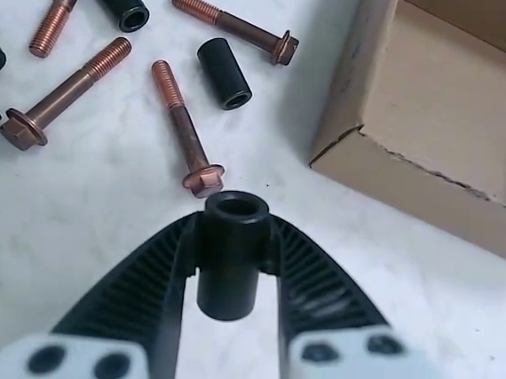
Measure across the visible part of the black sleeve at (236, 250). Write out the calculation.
Real size ≈ 4.2 cm
Endpoints: (236, 191), (236, 319)
Size in the image = 319 - 191 = 128 px
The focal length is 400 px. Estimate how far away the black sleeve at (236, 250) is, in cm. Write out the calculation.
Distance = focal length · real size / size in the image = 400 · 4.2 / 128 = 13.1 cm
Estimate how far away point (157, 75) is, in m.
0.205
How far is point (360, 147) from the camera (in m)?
0.175
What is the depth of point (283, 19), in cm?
24.7
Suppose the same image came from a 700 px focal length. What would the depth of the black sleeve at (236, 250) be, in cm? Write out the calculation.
Distance = focal length · real size / size in the image = 700 · 4.2 / 128 = 23.0 cm
